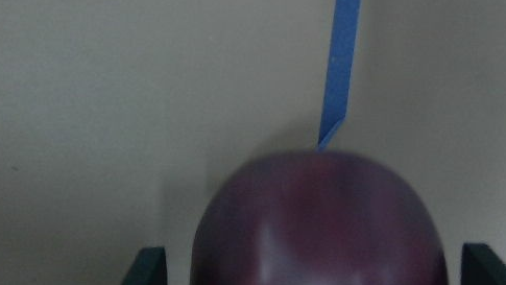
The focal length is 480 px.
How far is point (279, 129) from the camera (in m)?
0.19
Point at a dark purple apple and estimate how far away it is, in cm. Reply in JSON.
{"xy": [313, 241], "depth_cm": 15.1}
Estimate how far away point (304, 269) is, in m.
0.15
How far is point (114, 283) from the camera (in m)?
0.18
